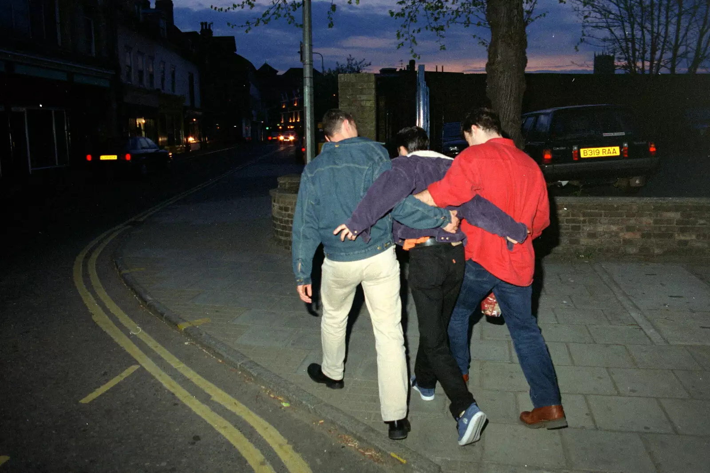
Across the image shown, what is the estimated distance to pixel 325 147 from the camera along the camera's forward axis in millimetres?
3561

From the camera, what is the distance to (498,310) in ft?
12.9

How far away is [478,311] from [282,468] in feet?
8.68

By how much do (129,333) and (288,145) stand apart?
52732 millimetres

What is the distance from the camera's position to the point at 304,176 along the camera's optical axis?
3.58 m

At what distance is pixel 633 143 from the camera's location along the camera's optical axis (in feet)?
35.6

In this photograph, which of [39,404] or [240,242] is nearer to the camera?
[39,404]

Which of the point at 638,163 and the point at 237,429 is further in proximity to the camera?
the point at 638,163

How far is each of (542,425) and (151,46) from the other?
37536mm

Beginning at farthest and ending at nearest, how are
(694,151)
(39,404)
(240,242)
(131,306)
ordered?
(694,151)
(240,242)
(131,306)
(39,404)

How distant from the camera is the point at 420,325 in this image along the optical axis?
358cm

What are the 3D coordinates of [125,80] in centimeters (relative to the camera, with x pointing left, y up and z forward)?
(1262, 855, 3162)

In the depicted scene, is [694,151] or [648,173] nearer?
[648,173]

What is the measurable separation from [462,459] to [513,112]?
6497 mm

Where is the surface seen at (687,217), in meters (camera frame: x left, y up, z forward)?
(-4.40, 0.25, 7.62)

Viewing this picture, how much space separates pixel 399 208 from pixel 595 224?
5.43 m

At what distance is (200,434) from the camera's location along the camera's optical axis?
3.76 meters

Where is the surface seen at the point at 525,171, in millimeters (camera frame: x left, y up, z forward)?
(-1004, 380, 3387)

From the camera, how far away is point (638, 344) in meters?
4.97

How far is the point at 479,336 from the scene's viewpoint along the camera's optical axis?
528 cm

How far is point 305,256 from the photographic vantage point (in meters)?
3.65

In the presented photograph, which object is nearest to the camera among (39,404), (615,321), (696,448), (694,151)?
(696,448)

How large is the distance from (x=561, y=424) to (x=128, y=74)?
33.5 m
